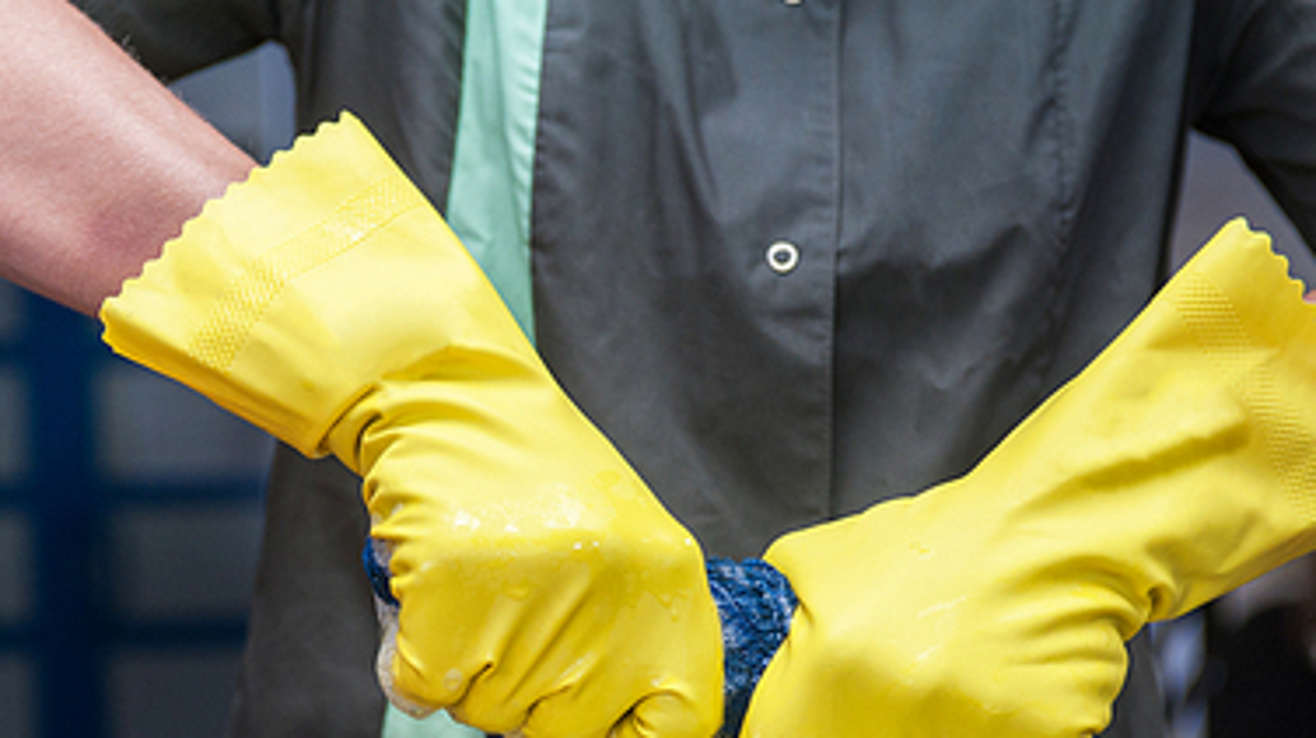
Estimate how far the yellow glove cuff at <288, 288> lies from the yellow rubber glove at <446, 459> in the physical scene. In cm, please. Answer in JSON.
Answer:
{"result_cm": 7.7}
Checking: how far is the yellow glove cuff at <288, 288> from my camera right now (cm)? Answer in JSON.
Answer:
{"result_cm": 86.2}
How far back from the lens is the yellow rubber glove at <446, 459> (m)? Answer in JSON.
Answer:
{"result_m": 0.856}
